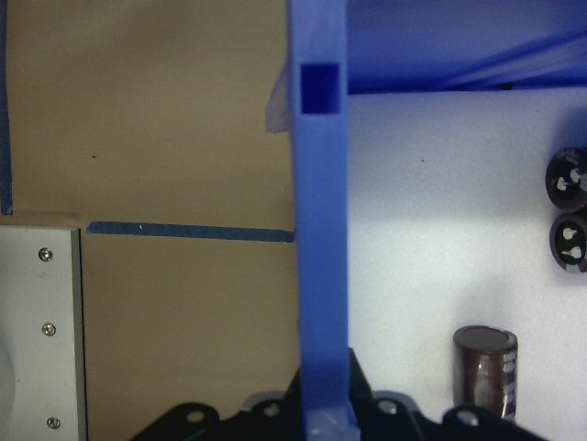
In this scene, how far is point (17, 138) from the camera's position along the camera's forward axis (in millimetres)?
330

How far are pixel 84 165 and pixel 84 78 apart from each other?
0.07 meters

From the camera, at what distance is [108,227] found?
0.34 m

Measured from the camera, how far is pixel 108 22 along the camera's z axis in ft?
1.04

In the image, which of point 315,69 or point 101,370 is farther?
point 101,370

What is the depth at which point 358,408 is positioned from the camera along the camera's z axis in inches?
4.49

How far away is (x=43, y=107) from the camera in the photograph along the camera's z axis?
1.071 ft

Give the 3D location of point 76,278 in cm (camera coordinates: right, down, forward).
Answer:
(-17.7, 4.7, 34.0)

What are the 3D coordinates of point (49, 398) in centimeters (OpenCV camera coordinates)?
(-20.3, 14.6, 34.6)

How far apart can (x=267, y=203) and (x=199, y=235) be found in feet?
0.20

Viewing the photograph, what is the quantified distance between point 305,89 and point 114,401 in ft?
1.17

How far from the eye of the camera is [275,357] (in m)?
0.35

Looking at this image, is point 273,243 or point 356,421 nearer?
point 356,421

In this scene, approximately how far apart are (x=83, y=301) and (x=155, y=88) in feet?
0.59

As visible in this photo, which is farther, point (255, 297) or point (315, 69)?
point (255, 297)

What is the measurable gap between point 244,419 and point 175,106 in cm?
26.7

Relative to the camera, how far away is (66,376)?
344mm

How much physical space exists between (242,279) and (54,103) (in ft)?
0.65

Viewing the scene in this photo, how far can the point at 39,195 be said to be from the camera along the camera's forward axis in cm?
33.5

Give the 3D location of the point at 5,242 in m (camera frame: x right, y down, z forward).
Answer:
(-0.229, 0.017, 0.331)

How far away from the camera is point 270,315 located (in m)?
0.35
